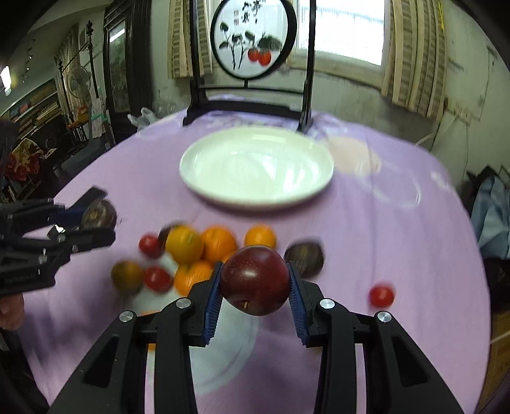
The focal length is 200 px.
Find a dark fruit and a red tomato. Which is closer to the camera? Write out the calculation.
Dark fruit: at (254, 278), depth: about 9.2 cm
Red tomato: at (158, 281), depth: about 17.5 cm
Compare the depths: 9.2 < 17.5
Closer: dark fruit
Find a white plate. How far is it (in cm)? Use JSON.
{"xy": [243, 167], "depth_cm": 33.7}
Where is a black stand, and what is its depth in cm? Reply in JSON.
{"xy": [200, 105], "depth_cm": 54.0}
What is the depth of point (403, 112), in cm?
70.8
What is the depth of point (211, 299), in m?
0.082
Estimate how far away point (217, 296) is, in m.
0.092
